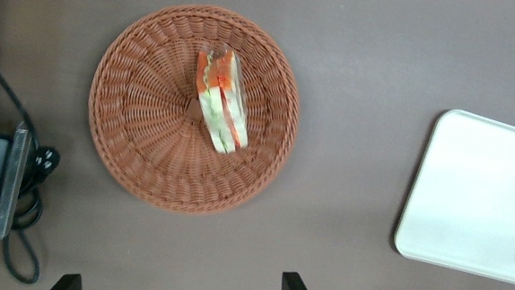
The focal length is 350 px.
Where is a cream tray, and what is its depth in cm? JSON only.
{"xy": [471, 196], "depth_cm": 59.7}
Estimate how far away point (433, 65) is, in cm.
55.7
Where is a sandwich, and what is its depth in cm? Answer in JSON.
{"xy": [222, 102], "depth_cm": 42.1}
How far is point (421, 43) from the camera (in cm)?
54.9
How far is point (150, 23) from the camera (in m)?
0.454
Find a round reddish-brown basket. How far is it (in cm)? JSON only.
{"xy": [137, 125], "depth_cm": 51.2}
